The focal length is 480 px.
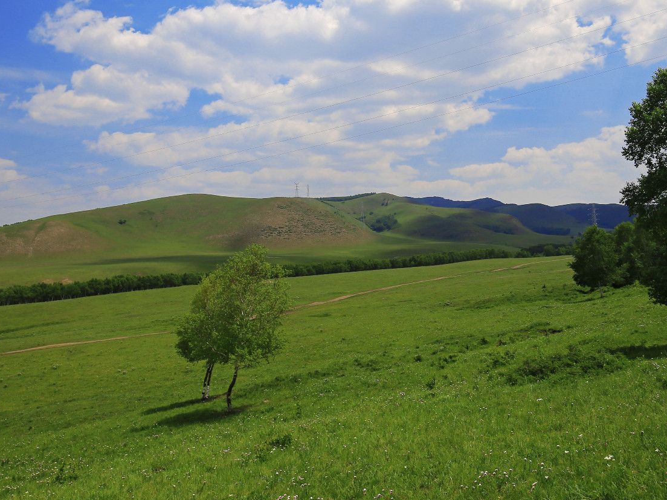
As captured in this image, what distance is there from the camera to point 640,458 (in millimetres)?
11745

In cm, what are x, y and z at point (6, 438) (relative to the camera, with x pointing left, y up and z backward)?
(2319, -1310, -3808)

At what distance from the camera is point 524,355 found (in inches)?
1222

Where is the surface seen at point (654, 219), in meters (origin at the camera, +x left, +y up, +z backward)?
(-19.78, 1.94, -28.17)

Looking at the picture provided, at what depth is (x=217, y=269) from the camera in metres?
42.1

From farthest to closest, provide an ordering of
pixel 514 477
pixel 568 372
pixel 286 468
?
pixel 568 372
pixel 286 468
pixel 514 477

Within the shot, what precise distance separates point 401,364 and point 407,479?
82.8 feet

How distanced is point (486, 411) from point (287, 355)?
3688cm

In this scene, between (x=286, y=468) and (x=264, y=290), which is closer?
(x=286, y=468)

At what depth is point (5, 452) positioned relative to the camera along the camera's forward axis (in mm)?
32898

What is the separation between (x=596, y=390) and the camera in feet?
65.2

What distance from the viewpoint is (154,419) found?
36.0m

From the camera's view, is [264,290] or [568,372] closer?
[568,372]

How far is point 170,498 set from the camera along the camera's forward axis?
15.1 m

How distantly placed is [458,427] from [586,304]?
46.8 meters

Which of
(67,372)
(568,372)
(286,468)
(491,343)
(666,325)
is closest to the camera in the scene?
(286,468)

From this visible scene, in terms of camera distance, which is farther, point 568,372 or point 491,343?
point 491,343

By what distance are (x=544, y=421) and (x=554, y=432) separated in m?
1.44

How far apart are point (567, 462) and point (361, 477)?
215 inches

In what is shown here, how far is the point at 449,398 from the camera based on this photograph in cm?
2299

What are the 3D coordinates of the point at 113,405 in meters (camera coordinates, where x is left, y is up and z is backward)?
(18.15, -12.63, -43.52)

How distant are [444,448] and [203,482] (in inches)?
297

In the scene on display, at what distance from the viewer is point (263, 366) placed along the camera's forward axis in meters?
52.0
